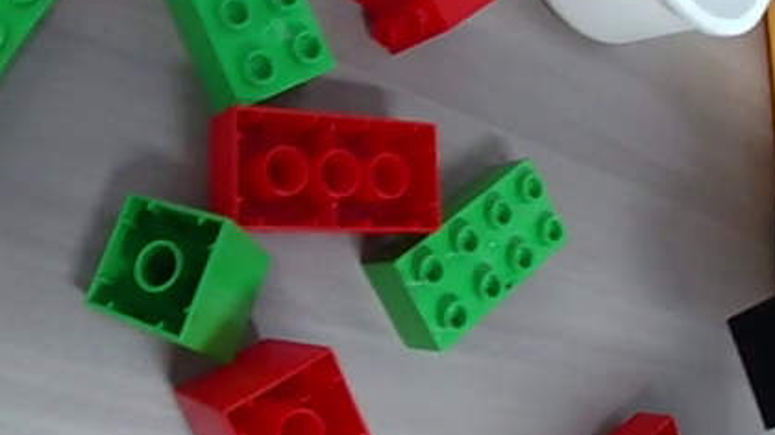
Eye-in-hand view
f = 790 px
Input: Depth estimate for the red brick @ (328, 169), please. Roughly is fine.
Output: about 22 centimeters
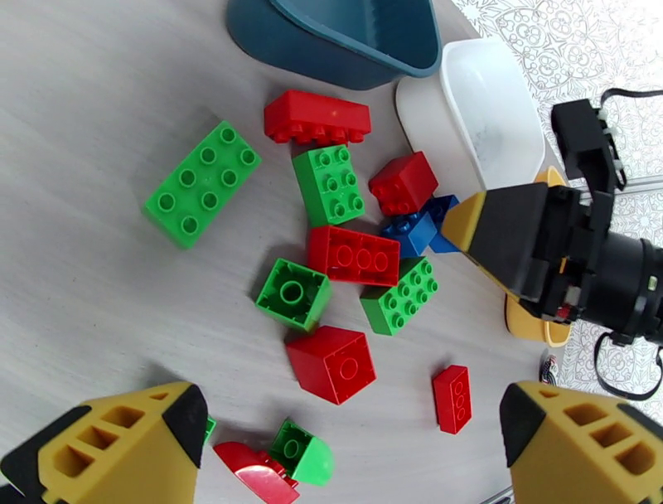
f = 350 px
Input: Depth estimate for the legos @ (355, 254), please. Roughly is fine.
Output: about 22 centimeters
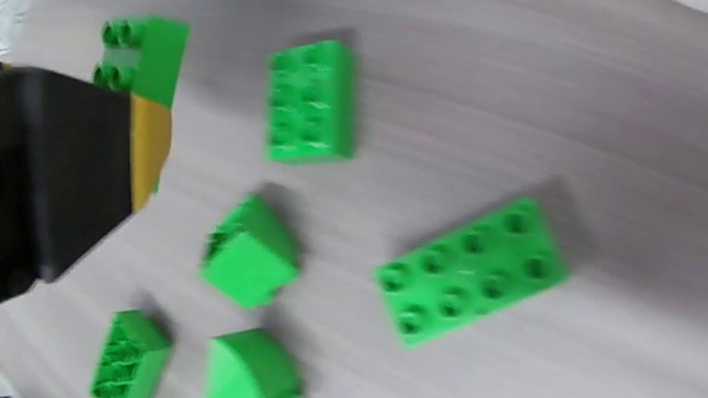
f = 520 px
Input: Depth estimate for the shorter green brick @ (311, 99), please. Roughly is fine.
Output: about 20 centimeters
